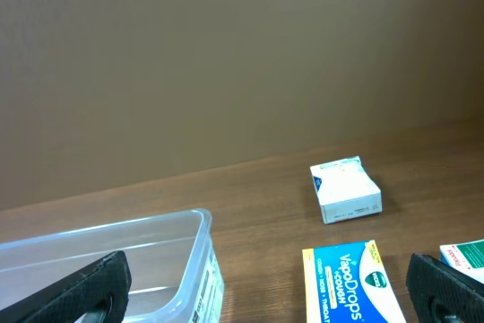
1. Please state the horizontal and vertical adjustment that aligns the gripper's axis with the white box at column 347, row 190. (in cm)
Move the gripper 9.5 cm right and 13.0 cm down.
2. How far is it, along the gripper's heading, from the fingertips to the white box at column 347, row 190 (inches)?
Estimated 10.7 in.
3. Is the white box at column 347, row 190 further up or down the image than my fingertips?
The white box at column 347, row 190 is further up in the image.
